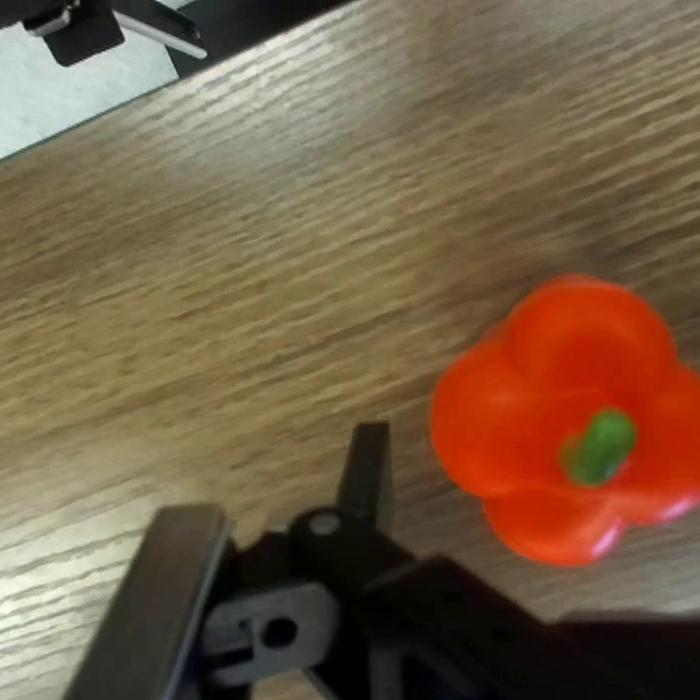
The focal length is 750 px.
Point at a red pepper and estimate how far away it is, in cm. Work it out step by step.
Location: (577, 425)
Endpoints: (498, 325), (656, 522)
Apparent span = √((656 - 498)² + (522 - 325)²) = 253 px
Actual span ≈ 4.9 cm
Distance = focal length · actual span / apparent span = 750 · 4.9 / 253 = 14.5 cm
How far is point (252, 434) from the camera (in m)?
0.182
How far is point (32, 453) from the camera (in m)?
0.186
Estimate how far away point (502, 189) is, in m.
0.163
